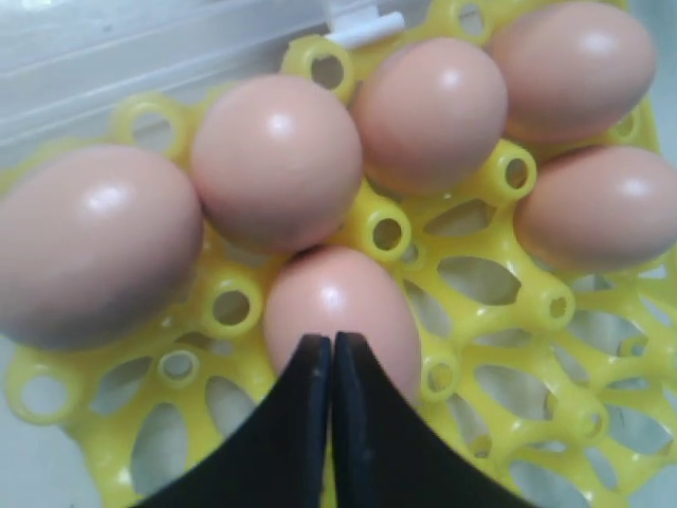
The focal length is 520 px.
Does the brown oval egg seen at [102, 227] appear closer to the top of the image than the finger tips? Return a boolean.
true
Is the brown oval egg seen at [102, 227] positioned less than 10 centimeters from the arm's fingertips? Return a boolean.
true
